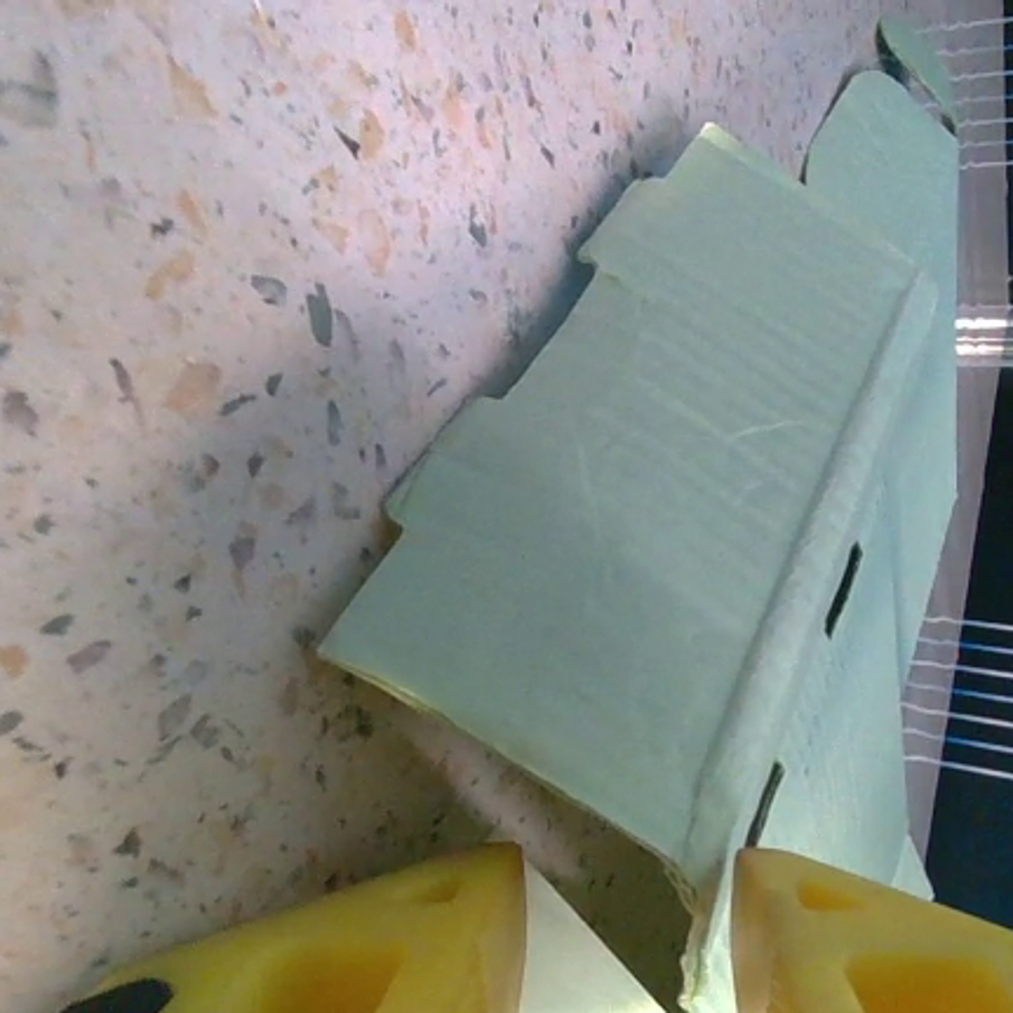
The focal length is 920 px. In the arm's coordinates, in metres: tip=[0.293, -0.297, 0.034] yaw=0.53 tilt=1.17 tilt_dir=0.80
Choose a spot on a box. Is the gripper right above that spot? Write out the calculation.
Box: pixel (663, 515)
Where the gripper would land: (628, 898)
Gap right in the image ≈ 0.017 m
Gap up in the image ≈ 0.037 m
Image right, in the arm's axes = (cos(yaw), sin(yaw)) = (cos(0.53), sin(0.53)) = (0.863, 0.506)
Image up, in the arm's axes = (-sin(yaw), cos(yaw)) = (-0.506, 0.863)
Move = gap right * image right + gap up * image up = 0.017 * (0.863, 0.506) + 0.037 * (-0.506, 0.863) = (-0.004, 0.041) m
New position = tip + move = (0.293, -0.297) + (-0.004, 0.041) = (0.289, -0.256) m
Length of the move = sqrt((-0.004)^2 + 0.041^2) = 0.041 m
Lined up (within 0.02 m)? 0.041 >= 0.02, so no
